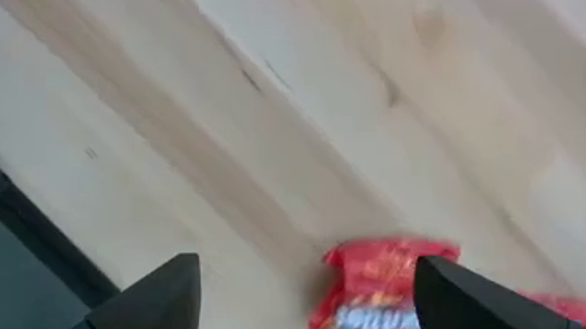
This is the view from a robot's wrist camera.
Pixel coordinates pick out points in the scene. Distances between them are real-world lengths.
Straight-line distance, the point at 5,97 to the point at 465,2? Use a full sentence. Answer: Between the point at 5,97 and the point at 465,2, the distance is 0.253 m.
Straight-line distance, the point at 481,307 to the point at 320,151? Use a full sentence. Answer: Between the point at 481,307 and the point at 320,151, the distance is 0.207 m.
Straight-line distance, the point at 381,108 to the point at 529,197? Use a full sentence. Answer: Between the point at 381,108 and the point at 529,197, the distance is 0.095 m.
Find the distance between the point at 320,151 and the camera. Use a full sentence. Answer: From the viewpoint of this photo, the point at 320,151 is 0.283 m away.
